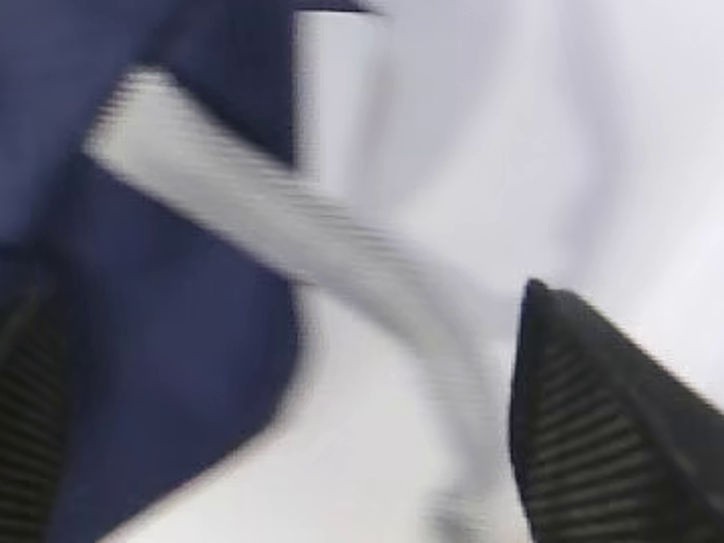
> Next: the spot at [552, 443] or the spot at [664, 51], which is closer to the camera?
the spot at [552, 443]
> Taking 0.2 meters as the threshold, is the spot at [258, 459] beyond it from the camera?
yes
> Which is closer to the camera if you compare the spot at [47, 409] and the spot at [548, 11]?
the spot at [47, 409]
> Tell me how far into the scene the spot at [346, 379] sits, measured from the camera. Give it in meters.
approximately 0.340 meters
